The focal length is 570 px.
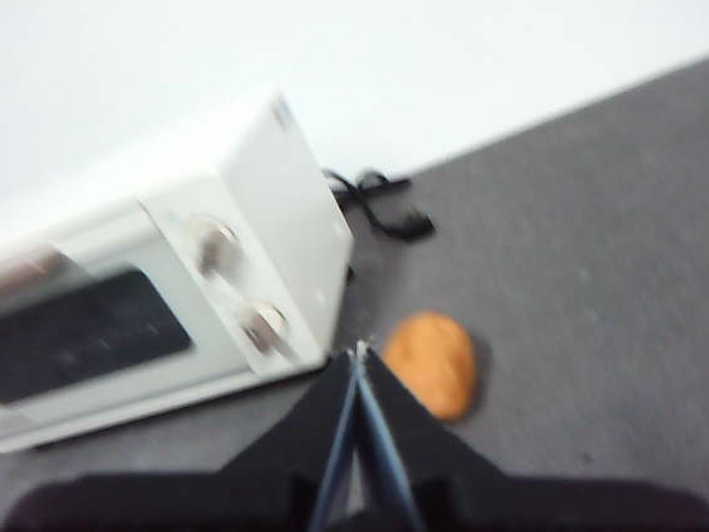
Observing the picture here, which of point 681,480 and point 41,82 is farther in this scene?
point 41,82

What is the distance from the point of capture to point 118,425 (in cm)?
55.6

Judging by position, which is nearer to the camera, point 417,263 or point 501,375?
point 501,375

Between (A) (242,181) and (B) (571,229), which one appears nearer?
(A) (242,181)

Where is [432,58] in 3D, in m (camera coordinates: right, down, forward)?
(0.101, -0.267, 0.727)

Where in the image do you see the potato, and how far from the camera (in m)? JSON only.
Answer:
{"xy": [439, 364], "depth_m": 0.373}

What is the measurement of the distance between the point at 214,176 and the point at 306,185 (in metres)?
0.157

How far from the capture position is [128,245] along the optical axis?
0.419 m

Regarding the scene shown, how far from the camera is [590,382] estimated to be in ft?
1.208

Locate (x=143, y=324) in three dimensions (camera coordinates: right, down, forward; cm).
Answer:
(-17.0, 4.7, 46.3)

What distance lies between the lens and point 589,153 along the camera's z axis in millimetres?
629

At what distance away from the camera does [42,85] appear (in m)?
0.769

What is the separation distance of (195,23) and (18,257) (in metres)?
0.420

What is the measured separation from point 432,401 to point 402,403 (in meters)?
0.275

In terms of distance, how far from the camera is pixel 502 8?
694 mm

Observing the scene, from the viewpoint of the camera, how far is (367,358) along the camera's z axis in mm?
125

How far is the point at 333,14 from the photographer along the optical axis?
2.312 ft

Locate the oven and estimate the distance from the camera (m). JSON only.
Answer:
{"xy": [138, 305], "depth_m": 0.453}

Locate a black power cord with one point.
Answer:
[412,226]

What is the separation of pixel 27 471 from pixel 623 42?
820 millimetres
